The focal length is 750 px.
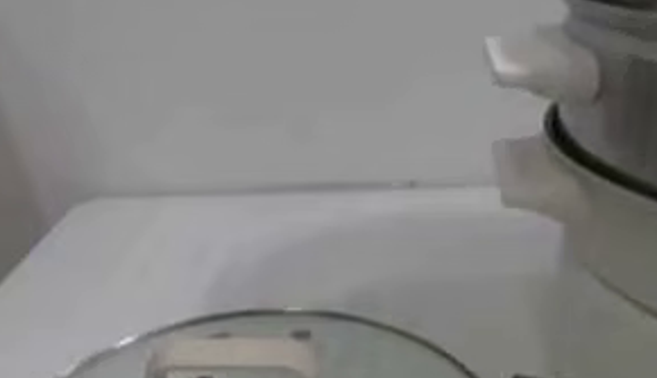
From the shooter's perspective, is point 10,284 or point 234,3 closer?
point 10,284

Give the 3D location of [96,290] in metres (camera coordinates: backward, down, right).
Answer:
(-0.567, 0.078, -0.178)

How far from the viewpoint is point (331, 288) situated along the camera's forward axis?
0.551m

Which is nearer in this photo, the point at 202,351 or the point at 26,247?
the point at 202,351

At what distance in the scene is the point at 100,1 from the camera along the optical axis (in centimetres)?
67.3

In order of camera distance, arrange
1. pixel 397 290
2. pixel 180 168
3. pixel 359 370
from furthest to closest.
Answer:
pixel 180 168, pixel 397 290, pixel 359 370

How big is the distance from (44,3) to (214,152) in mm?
203

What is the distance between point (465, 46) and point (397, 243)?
194 mm

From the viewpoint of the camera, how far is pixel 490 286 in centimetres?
54.0

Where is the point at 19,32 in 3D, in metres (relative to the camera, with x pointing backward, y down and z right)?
(-0.687, -0.143, -0.285)

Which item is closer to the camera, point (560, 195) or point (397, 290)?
point (560, 195)

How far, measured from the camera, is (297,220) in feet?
2.170

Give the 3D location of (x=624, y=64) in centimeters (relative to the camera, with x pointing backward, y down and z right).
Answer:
(-30.9, -5.1, 12.2)

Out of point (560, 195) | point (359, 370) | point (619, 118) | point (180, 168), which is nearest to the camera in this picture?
point (619, 118)

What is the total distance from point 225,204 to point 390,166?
16.2 centimetres

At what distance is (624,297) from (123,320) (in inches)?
13.38

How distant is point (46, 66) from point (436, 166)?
0.378m

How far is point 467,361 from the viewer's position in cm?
45.5

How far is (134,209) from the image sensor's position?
71.0 centimetres

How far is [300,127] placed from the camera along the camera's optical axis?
0.708 m

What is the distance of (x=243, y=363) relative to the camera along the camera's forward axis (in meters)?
0.351

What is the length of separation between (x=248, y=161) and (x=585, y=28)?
0.436 meters

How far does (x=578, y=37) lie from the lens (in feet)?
1.125
